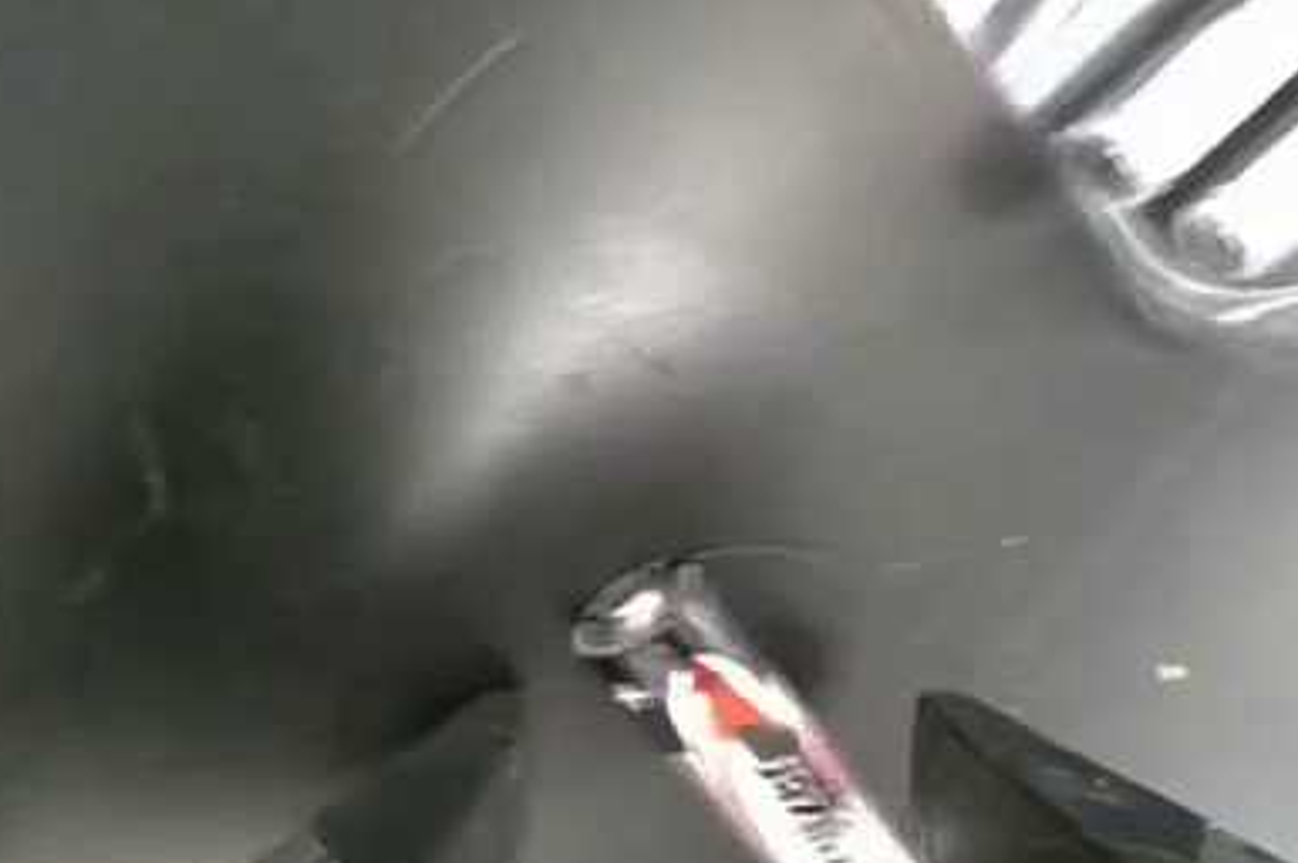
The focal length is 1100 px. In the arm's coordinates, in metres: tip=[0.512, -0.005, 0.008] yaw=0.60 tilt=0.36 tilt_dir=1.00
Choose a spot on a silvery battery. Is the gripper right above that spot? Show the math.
Silvery battery: pixel (783, 783)
Spot straight below the gripper: (685, 718)
Gap right in the image ≈ 0.010 m
Gap up in the image ≈ -0.008 m
Image right, in the arm's axes = (cos(yaw), sin(yaw)) = (cos(0.60), sin(0.60)) = (0.825, 0.565)
Image up, in the arm's axes = (-sin(yaw), cos(yaw)) = (-0.565, 0.825)
Move = gap right × image right + gap up × image up = 0.010 × (0.825, 0.565) + (-0.008) × (-0.565, 0.825) = (0.013, -0.001) m
Goal = tip + move = (0.512, -0.005) + (0.013, -0.001) = (0.525, -0.006) m
Length of the move = √(0.013² + (-0.001)²) = 0.013 m
Lined up (within 0.02 m)? 0.013 < 0.02, so yes
